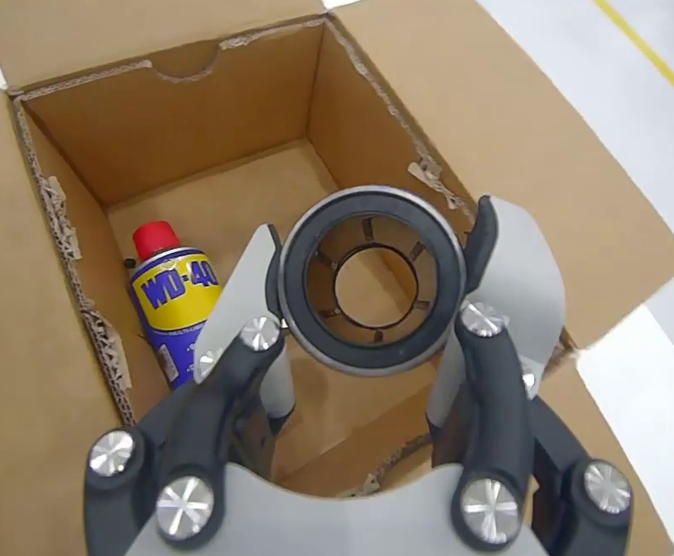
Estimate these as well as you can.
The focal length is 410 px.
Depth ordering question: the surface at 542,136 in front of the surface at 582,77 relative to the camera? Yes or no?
Yes
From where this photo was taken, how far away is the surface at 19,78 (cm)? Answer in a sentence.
From the viewpoint of this photo, the surface at 19,78 is 23.7 centimeters away.
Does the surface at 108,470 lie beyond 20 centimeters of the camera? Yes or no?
No
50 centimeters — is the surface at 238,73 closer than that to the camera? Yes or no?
Yes
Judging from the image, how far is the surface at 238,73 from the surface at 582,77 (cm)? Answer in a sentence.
Measured in 3D, the distance from the surface at 238,73 to the surface at 582,77 is 184.3 centimeters.
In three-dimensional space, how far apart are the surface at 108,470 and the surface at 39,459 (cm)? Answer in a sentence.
The distance of the surface at 108,470 from the surface at 39,459 is about 14.8 centimeters.
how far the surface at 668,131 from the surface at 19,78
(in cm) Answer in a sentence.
Measured in 3D, the distance from the surface at 668,131 to the surface at 19,78 is 215.9 centimeters.
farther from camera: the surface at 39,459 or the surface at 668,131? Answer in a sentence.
As for the surface at 39,459 and the surface at 668,131, the farther away is the surface at 668,131.
